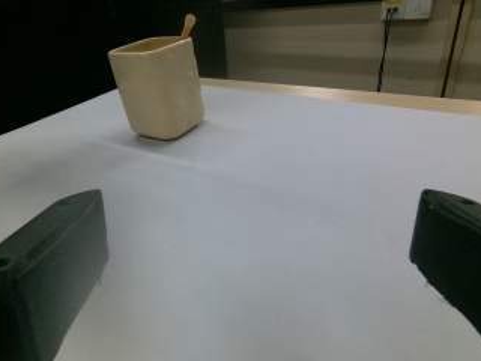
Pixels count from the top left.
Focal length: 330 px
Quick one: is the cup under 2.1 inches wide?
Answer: No
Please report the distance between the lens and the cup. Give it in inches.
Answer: 14.0
